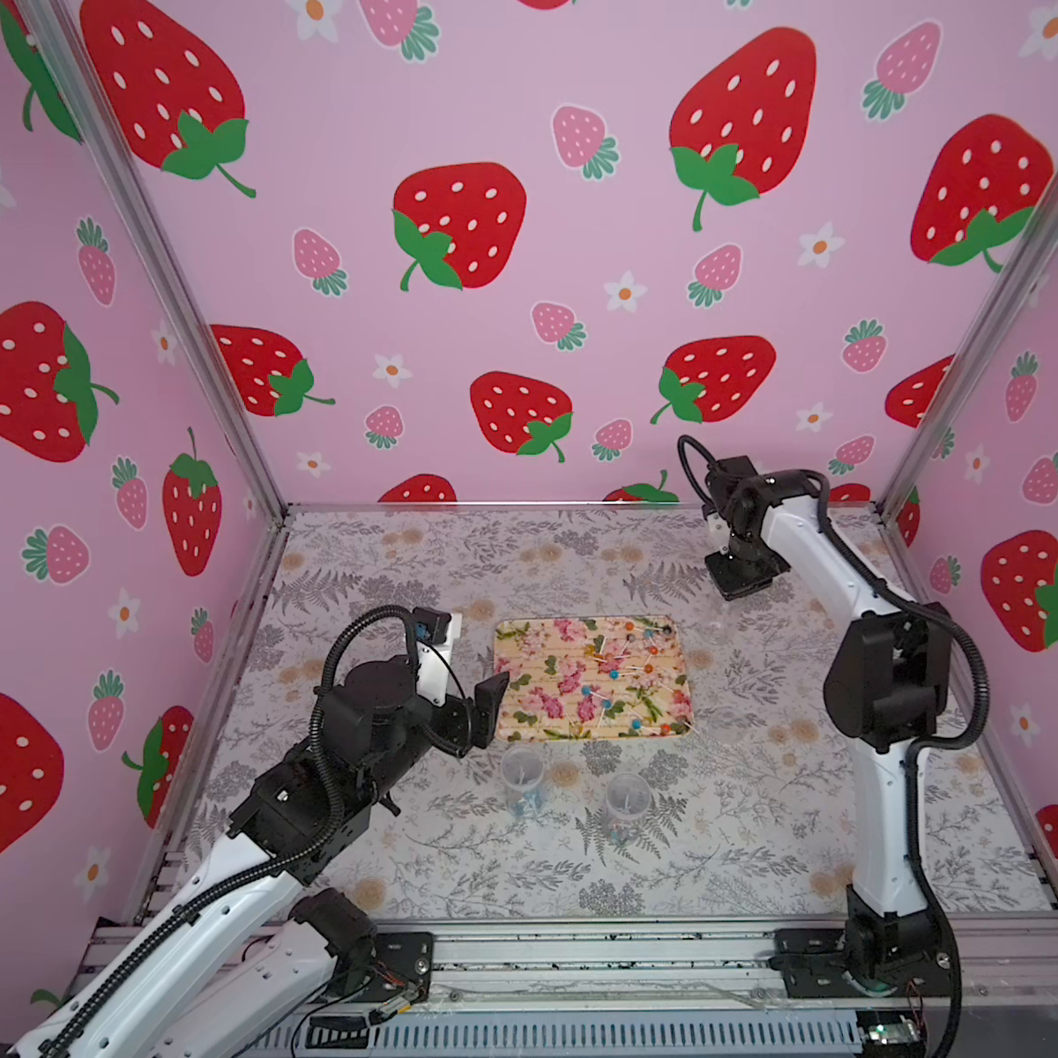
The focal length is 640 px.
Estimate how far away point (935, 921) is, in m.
0.65
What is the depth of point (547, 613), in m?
1.09
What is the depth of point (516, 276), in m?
0.94
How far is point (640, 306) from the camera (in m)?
0.97
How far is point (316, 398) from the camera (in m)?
1.09
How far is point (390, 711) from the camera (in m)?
0.52
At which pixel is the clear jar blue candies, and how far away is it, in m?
(525, 784), 0.794 m
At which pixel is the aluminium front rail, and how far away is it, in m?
(500, 991), 0.746 m
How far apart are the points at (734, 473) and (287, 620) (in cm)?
74.8
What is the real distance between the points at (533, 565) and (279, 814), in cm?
70.5
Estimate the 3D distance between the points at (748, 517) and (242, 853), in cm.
60.0
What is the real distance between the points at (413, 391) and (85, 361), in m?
0.46
